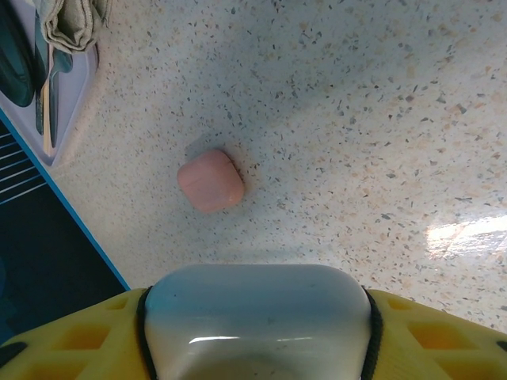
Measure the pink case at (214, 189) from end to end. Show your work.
Actual size ≈ 4.3 cm
Edges: (198, 157), (223, 208)
Size in pixels = √((223 − 198)² + (208 − 157)²) = 57 px
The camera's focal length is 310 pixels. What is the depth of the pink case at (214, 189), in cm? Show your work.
Depth = focal length × actual size / size in pixels = 310 × 4.3 / 57 = 23.4 cm
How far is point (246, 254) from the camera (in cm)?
28.0
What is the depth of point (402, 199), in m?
0.165
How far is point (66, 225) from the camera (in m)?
0.602
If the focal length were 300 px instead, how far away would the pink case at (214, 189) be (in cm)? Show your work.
Depth = focal length × actual size / size in pixels = 300 × 4.3 / 57 = 22.6 cm
